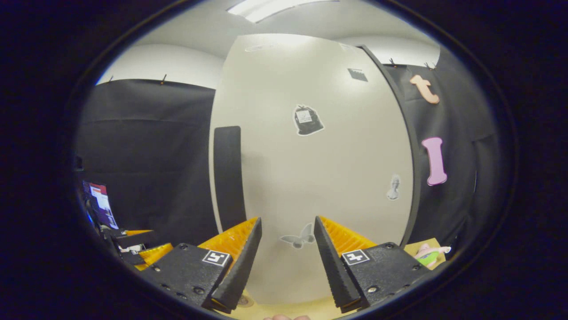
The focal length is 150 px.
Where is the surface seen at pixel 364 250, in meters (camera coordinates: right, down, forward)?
(0.053, 0.065, 0.067)

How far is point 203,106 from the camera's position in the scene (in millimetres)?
645

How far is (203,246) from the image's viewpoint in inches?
3.01

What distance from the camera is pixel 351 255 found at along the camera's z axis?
0.065m

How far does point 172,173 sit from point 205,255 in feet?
2.203

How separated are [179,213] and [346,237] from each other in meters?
0.709

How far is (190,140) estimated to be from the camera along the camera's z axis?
0.613 m

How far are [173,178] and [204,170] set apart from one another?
0.187 m

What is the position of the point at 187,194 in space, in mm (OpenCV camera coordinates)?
(-483, 174, 571)

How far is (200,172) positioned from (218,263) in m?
0.720

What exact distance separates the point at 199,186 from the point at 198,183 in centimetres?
2.1

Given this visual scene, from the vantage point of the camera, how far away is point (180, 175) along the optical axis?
1.826 ft

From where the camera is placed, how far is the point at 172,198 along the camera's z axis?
48.5cm

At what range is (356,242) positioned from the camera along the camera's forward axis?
3.36 inches

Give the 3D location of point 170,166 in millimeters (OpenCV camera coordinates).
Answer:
(-546, 14, 519)

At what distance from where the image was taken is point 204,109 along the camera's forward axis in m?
0.651

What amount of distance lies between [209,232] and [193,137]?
1.828ft

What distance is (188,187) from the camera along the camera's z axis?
22.97 inches
